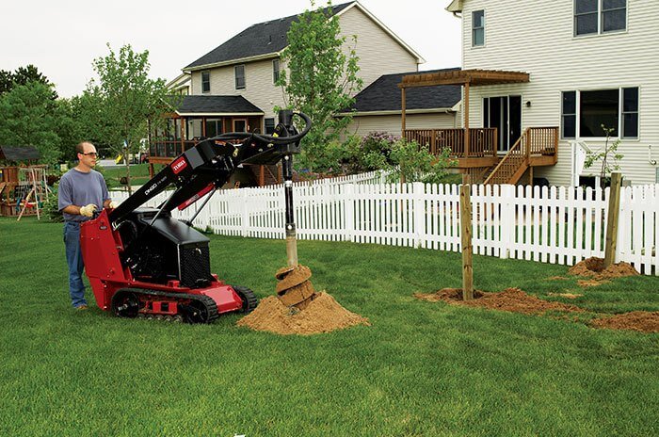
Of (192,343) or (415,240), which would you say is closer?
(192,343)

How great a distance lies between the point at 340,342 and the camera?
7.41m

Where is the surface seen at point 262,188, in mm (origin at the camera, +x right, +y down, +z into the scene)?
(-1666, -734, 18062)

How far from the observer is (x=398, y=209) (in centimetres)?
1463

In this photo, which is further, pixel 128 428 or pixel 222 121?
pixel 222 121

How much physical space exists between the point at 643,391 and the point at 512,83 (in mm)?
20037

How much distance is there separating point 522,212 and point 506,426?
27.0 ft

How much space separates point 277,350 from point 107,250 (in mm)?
2834

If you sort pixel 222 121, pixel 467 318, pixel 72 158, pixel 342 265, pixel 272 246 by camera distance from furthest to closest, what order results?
1. pixel 72 158
2. pixel 222 121
3. pixel 272 246
4. pixel 342 265
5. pixel 467 318

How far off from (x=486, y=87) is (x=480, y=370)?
20369 mm

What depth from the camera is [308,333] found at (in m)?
7.80

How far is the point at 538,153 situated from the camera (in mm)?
23531

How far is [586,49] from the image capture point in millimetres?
22562

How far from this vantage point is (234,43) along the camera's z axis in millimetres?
43000

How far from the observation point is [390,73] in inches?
1564

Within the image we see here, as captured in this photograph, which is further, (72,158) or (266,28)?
(72,158)

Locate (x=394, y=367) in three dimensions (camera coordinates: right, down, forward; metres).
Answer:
(0.58, 1.33, 6.52)

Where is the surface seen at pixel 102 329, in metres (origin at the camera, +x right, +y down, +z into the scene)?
(-2.55, 1.24, 8.20)

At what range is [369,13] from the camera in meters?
38.3

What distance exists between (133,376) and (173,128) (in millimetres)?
33516

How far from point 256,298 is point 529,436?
4.78 metres

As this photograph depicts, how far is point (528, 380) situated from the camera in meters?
6.15

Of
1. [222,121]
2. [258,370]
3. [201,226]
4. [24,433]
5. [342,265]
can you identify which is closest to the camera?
[24,433]
